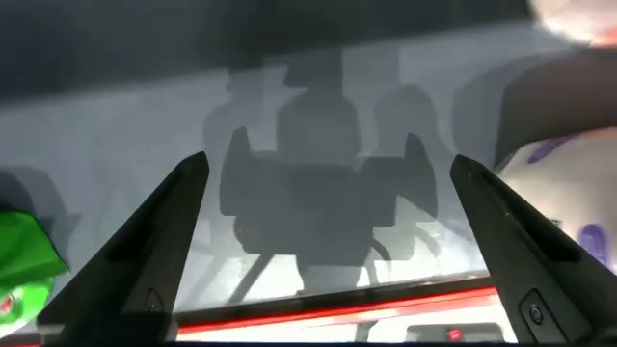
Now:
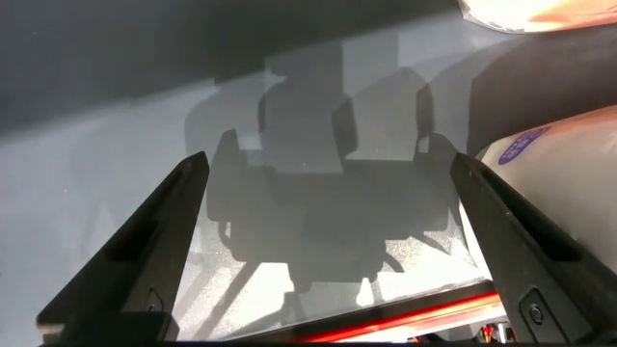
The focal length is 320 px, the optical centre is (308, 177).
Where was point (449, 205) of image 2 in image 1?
hidden
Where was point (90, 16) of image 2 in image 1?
out of view
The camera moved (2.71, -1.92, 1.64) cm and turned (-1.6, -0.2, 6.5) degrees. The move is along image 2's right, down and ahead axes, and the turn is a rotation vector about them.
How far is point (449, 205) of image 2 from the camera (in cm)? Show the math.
Match in image 1: hidden, so can't triangulate
Estimated depth ≈ 15.9 cm
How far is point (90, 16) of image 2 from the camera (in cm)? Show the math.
Match in image 1: out of view, so can't triangulate
Estimated depth ≈ 16.9 cm
